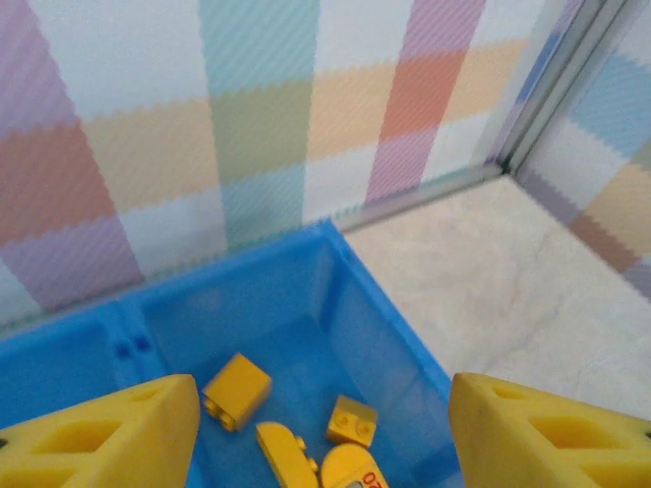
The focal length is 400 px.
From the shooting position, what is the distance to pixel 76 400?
270 millimetres

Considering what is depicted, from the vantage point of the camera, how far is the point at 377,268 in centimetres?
41.6

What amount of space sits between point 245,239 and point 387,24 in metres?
0.245

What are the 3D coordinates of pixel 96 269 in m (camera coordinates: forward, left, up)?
(0.356, 0.201, -0.022)

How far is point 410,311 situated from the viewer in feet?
1.272

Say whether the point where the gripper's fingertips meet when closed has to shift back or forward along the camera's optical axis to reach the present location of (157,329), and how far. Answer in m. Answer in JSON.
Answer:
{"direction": "forward", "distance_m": 0.168}

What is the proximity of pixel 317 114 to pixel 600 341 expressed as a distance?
1.157ft

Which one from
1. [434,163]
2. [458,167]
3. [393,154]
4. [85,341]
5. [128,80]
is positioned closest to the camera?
[85,341]

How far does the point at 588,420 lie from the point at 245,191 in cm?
34.4

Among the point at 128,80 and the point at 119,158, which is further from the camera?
the point at 119,158

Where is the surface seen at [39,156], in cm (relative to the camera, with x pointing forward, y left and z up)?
(26.2, 18.6, 5.9)

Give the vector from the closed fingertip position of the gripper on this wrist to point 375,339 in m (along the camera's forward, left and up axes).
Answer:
(0.182, -0.038, -0.029)

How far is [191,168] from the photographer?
0.330 metres

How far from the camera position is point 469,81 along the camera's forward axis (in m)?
0.430

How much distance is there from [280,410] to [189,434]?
0.243m

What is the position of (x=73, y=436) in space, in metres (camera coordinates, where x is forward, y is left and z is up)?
(0.069, 0.043, -0.034)

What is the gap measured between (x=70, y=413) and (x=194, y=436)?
2.9 centimetres

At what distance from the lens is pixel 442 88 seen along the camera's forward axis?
416 mm

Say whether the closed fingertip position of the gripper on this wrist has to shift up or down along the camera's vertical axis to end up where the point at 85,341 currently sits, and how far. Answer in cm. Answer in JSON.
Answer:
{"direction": "down", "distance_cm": 2.1}

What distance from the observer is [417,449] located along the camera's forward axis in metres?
0.270

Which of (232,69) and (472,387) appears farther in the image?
(232,69)

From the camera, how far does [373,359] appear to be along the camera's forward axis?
0.940ft

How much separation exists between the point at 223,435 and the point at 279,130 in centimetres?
25.0

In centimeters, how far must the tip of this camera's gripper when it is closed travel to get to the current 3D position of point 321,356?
26.0

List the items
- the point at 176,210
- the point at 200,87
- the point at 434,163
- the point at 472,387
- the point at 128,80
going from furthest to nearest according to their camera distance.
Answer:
the point at 434,163 → the point at 176,210 → the point at 200,87 → the point at 128,80 → the point at 472,387

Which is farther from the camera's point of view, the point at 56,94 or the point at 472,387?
the point at 56,94

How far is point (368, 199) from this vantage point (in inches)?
19.40
